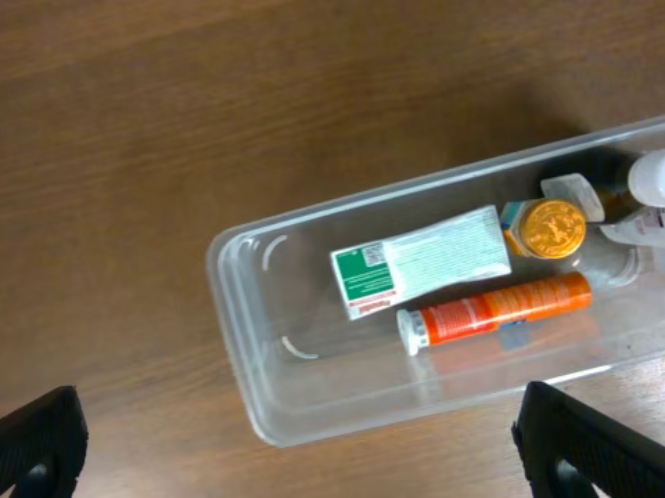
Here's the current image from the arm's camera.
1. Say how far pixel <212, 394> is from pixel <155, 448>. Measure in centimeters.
about 6.7 centimeters
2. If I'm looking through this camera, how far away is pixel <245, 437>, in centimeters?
about 36.2 centimeters
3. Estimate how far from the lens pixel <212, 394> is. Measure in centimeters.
about 35.8 centimeters
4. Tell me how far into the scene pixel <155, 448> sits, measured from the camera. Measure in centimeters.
about 35.9 centimeters
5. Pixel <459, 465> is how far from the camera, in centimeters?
about 37.3 centimeters
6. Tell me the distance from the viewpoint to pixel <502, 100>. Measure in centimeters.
about 34.8 centimeters
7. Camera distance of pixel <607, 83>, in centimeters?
about 35.0 centimeters
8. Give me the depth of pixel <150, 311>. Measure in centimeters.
about 34.9 centimeters
